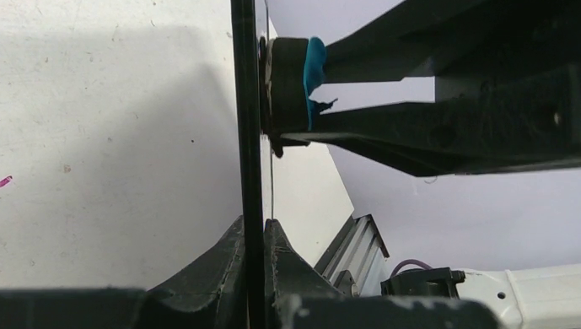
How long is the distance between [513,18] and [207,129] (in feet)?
0.943

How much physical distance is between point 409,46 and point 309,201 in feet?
1.239

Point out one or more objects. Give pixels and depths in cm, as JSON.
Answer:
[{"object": "board", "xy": [248, 104], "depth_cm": 9.4}, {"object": "eraser", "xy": [297, 82], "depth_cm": 13.9}]

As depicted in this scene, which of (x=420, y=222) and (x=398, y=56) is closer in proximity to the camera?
(x=398, y=56)

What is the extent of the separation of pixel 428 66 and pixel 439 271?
0.275m

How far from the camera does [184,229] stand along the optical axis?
28.9 cm

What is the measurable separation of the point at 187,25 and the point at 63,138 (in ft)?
0.748

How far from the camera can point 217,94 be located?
409mm

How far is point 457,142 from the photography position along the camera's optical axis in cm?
12.4

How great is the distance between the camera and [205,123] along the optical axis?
36.8cm

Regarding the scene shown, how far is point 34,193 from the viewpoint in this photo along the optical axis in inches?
7.84

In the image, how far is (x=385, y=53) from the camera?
151 millimetres

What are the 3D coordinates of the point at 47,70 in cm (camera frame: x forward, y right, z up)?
(23.6, -16.1, 6.3)

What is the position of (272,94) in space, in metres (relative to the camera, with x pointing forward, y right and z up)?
(0.139, -0.007, 0.026)

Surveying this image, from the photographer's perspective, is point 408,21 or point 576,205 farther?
point 576,205

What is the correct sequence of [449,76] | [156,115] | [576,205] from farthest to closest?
[576,205] → [156,115] → [449,76]

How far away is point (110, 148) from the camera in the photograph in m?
0.256

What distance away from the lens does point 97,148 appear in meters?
0.247
